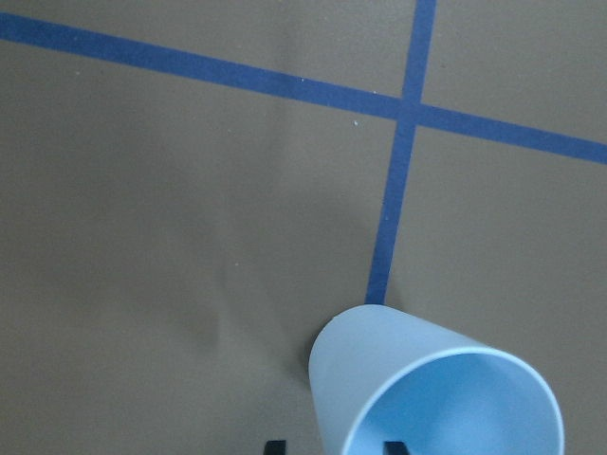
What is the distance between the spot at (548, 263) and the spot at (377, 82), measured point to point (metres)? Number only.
0.132
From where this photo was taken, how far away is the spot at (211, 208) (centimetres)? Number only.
19.2
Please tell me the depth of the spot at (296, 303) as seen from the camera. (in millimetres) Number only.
206
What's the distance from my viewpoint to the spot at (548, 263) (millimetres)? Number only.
233
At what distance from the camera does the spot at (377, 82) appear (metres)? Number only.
0.201
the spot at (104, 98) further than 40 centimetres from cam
No.
